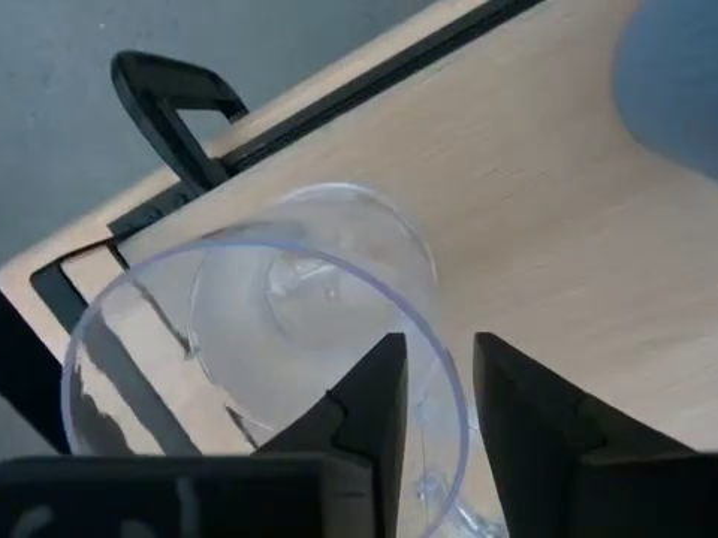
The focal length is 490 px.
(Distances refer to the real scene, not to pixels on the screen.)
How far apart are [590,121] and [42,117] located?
1280mm

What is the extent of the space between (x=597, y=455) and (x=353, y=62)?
0.265 meters

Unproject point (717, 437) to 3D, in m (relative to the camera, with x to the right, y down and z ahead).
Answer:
(0.126, 0.059, 0.158)

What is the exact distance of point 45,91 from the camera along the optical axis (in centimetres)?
109.9

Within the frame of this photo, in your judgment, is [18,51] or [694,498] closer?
[694,498]

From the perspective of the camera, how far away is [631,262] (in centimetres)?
14.3

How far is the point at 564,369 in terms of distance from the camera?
15.7 cm

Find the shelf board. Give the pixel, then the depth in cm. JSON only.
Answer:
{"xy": [588, 256], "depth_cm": 14.4}

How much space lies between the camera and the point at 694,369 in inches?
5.97

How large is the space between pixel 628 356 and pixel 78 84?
1.234 m

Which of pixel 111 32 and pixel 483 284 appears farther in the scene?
pixel 111 32

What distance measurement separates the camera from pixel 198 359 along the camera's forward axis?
0.154 meters

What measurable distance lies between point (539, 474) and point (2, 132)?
4.580 feet

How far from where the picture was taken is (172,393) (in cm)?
15.7

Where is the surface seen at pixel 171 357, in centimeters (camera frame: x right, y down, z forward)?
(-5.8, 2.8, 15.6)

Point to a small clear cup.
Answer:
(274,359)

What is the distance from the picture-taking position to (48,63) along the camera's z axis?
42.40 inches

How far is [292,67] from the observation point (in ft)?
3.322

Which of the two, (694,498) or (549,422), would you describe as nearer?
(694,498)
